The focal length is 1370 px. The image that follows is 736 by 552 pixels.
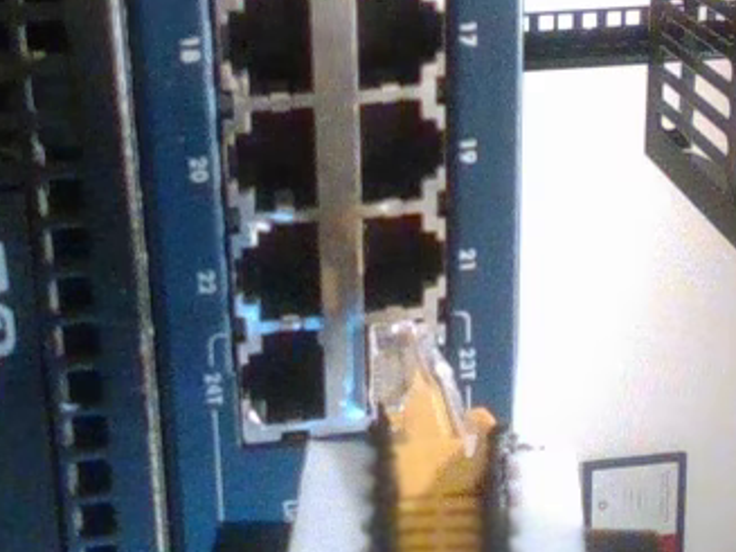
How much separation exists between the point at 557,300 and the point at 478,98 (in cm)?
274.6

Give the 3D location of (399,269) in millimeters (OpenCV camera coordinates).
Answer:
(4, -1, 166)

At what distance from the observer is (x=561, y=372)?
2.96 m

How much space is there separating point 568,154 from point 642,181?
0.18 metres

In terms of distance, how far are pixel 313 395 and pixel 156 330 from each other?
21mm

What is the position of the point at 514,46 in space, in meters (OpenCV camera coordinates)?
(0.017, -0.026, 0.155)

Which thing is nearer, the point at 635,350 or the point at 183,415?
the point at 183,415

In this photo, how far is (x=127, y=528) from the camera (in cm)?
16.3

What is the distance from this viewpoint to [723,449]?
313.4 centimetres

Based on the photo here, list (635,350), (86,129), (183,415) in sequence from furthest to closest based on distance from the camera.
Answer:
1. (635,350)
2. (183,415)
3. (86,129)

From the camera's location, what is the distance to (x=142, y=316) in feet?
0.51

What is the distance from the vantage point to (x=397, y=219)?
163mm

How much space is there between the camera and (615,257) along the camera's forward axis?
9.369ft

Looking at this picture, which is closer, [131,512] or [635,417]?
[131,512]

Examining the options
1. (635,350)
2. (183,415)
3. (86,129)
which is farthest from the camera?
(635,350)

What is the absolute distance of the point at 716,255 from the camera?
2.90 metres

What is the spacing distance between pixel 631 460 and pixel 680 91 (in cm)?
262.4

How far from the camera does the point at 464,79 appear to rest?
0.513ft

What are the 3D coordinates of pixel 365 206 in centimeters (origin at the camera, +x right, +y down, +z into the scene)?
(0.0, -0.8, 16.2)

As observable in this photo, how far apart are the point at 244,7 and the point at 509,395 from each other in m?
0.06

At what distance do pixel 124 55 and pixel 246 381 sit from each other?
4.5 centimetres

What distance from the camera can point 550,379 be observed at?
116.64 inches

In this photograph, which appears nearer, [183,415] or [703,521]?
[183,415]
